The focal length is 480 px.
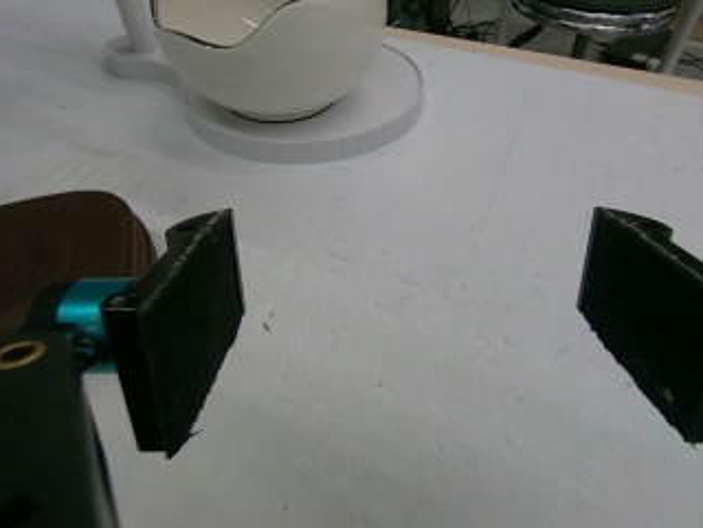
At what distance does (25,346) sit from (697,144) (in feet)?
1.22

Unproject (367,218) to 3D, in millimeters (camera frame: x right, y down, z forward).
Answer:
(9, -24, 254)

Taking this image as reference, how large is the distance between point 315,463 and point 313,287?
0.265 ft

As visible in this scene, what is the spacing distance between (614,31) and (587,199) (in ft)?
2.62

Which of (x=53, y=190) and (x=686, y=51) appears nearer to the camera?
(x=53, y=190)

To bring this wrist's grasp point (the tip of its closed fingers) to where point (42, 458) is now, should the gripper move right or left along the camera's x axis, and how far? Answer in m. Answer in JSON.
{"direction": "left", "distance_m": 0.046}

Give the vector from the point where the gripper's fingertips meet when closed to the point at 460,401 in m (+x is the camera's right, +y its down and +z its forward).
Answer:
(0.028, 0.046, 0.068)

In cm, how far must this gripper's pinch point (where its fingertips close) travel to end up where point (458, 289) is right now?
11.3

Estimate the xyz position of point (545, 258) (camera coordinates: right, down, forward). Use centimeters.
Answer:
(9.6, -0.3, 23.2)

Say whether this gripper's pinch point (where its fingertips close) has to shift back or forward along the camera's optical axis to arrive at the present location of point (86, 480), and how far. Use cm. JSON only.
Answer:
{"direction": "back", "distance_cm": 6.3}

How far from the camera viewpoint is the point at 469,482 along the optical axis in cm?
16.0

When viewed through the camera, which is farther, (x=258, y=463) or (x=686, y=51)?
(x=686, y=51)

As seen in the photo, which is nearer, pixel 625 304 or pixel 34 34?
pixel 625 304

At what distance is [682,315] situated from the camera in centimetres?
7.8

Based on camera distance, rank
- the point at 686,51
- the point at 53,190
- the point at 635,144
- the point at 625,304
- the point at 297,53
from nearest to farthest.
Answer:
the point at 625,304
the point at 297,53
the point at 53,190
the point at 635,144
the point at 686,51

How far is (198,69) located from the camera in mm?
257

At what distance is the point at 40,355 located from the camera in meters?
0.07

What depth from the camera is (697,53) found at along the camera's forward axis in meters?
1.95

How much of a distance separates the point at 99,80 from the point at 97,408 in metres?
0.29

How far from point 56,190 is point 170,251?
9.12 inches

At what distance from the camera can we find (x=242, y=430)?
0.17 m

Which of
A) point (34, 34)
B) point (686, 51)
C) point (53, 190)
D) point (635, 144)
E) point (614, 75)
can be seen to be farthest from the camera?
point (686, 51)

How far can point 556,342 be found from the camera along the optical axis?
19.8 centimetres

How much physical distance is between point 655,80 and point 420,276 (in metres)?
0.33

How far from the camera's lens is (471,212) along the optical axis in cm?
25.7

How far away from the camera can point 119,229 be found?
21.0 centimetres

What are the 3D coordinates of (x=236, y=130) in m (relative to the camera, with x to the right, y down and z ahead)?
(-0.070, -0.081, 0.293)
